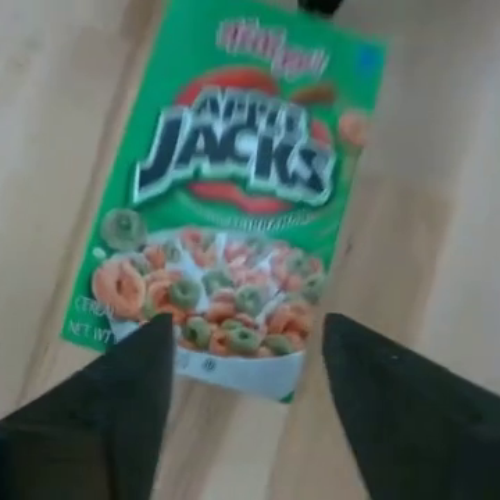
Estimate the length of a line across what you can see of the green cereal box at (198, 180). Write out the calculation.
Real size ≈ 6.9 cm
Opposite edges: (117, 157), (340, 222)
Apparent size = √((340 - 117)² + (222 - 157)²) = 232 px
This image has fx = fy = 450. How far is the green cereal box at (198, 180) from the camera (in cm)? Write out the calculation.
Depth = focal length × real size / apparent size = 450 × 6.9 / 232 = 13.4 cm
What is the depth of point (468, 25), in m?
0.197
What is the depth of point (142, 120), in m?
0.133
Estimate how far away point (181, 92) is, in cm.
13.5
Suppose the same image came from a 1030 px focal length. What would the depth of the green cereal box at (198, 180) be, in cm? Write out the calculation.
Depth = focal length × real size / apparent size = 1030 × 6.9 / 232 = 30.6 cm
